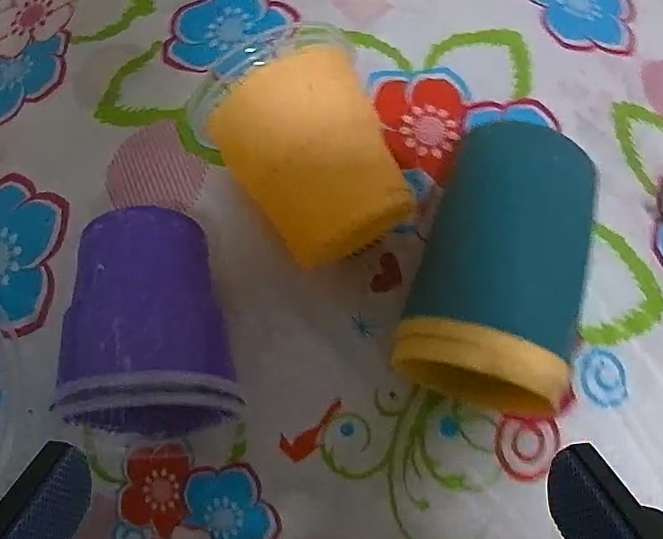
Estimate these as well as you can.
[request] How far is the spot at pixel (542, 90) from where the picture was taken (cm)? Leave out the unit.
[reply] 28
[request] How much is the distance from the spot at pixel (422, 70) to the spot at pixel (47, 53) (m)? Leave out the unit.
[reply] 0.22
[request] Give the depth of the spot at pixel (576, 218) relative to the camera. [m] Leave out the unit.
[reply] 0.20
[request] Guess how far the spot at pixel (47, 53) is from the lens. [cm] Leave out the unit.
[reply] 29
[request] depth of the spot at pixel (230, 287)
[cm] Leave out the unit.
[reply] 24
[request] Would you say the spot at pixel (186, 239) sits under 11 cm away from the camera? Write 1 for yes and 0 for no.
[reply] 0
